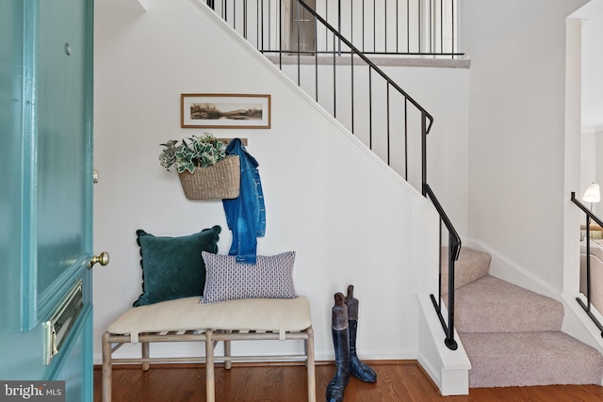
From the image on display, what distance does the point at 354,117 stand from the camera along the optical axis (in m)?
3.30

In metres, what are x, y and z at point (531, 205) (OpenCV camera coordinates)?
(1.74, 0.04, 2.63)

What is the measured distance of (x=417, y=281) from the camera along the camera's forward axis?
2426mm

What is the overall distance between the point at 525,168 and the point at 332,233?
161 centimetres

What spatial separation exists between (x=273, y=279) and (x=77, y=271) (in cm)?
135

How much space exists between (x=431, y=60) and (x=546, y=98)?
1147mm

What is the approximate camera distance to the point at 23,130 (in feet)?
2.06

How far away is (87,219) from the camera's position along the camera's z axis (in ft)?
3.77

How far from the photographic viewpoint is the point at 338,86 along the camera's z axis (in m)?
3.24

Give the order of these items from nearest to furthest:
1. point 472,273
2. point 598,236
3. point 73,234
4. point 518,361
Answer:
point 73,234
point 518,361
point 472,273
point 598,236

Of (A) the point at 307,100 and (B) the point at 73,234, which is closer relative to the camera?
(B) the point at 73,234

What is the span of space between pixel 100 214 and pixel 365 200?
1.84 metres

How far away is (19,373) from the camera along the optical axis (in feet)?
2.07

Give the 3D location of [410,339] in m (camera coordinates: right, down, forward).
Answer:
(0.77, 0.98, 2.46)

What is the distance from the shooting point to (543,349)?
2143 mm

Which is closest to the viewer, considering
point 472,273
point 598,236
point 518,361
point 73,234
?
point 73,234

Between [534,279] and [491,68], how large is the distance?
180 centimetres

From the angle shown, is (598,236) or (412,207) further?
(598,236)

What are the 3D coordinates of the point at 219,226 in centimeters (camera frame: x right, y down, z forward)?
(-57, 18, 243)

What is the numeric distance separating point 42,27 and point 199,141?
1.44 m

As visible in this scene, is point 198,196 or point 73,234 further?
point 198,196

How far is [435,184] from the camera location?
133 inches

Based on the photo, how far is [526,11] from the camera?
269 cm
